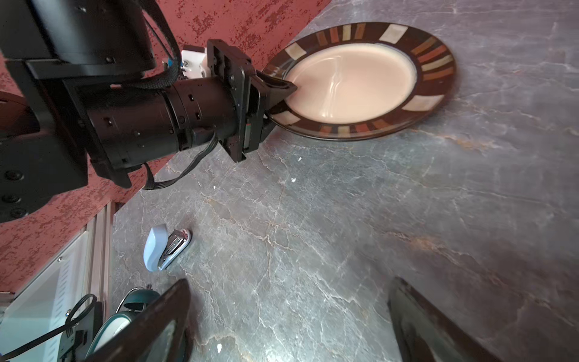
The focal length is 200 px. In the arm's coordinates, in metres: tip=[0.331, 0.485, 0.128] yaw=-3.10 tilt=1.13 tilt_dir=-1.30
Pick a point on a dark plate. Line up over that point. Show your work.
Dark plate: at (431, 57)
Going straight down, the gripper lands at: (340, 307)
Offset right in the image ≈ 0.146 m
Offset up in the image ≈ 0.219 m
Image right, in the arm's axes = (cos(yaw), sin(yaw)) = (cos(-3.10), sin(-3.10)) = (-0.999, -0.042)
Image up, in the arm's axes = (-sin(yaw), cos(yaw)) = (0.042, -0.999)
Move = offset right × image right + offset up × image up = 0.146 × (-0.999, -0.042) + 0.219 × (0.042, -0.999) = (-0.137, -0.225) m
Goal = tip + move = (0.331, 0.485) + (-0.137, -0.225) = (0.194, 0.260) m
Distance to move = √((-0.137)² + (-0.225)²) = 0.263 m
Already lined up (within 0.02 m)? 0.263 ≥ 0.02, so no
